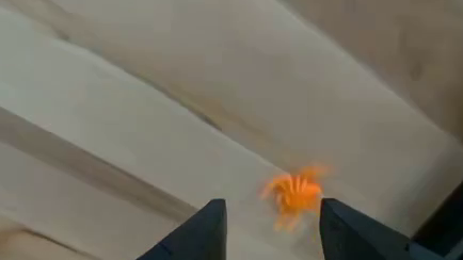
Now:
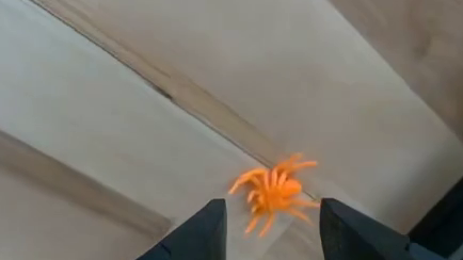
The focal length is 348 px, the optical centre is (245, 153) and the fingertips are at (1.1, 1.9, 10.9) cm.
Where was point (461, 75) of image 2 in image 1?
[454, 89]
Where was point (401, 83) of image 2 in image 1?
[401, 102]
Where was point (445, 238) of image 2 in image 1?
[449, 234]
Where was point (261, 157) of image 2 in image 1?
[285, 167]
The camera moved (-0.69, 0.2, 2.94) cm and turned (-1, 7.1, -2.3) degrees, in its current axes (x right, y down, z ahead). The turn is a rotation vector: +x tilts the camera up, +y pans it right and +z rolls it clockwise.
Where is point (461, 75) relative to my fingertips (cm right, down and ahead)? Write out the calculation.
In image 1: (454, 89)
Lens distortion: small
Without the rotation = (454, 89) rotated by (1, -7.1, 2.3) degrees = (402, 94)
Disparity in x = 402 - 461 = -59 px
Pixels from centre = 402 - 245 = 157 px
Depth = (focal length · move right - pixels from centre · move ahead) / disparity = (348 · (-0.69) - 157 · 2.94) / (-59) = (-240.12 - 461.58) / (-59) = -701.7 / (-59) = 11.9 cm
Right of the camera = (x - centre x) · depth / focal length = (461 - 245) · 11.9 / 348 = 7.4 cm
Down from the camera = (y - centre y) · depth / focal length = (75 - 153) · 11.9 / 348 = -2.7 cm
From the fingertips = (right, down, depth) - fingertips = (7.4, -2.7, 11.9) - (1.1, 1.9, 10.9) = (6.3, -4.6, 1.0) cm
If I closed now, would that point be between the fingertips? no
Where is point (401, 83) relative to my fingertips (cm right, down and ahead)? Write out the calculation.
In image 1: (401, 102)
Lens distortion: small
Without the rotation = (401, 102) rotated by (1, -7.1, 2.3) degrees = (354, 103)
Disparity in x = 354 - 401 = -47 px
Pixels from centre = 354 - 245 = 109 px
Depth = (focal length · move right - pixels from centre · move ahead) / disparity = (348 · (-0.69) - 109 · 2.94) / (-47) = (-240.12 - 320.46) / (-47) = -560.58 / (-47) = 11.9 cm
Right of the camera = (x - centre x) · depth / focal length = (401 - 245) · 11.9 / 348 = 5.3 cm
Down from the camera = (y - centre y) · depth / focal length = (83 - 153) · 11.9 / 348 = -2.4 cm
From the fingertips = (right, down, depth) - fingertips = (5.3, -2.4, 11.9) - (1.1, 1.9, 10.9) = (4.2, -4.3, 1.0) cm
If I closed now, would that point be between the fingertips? no
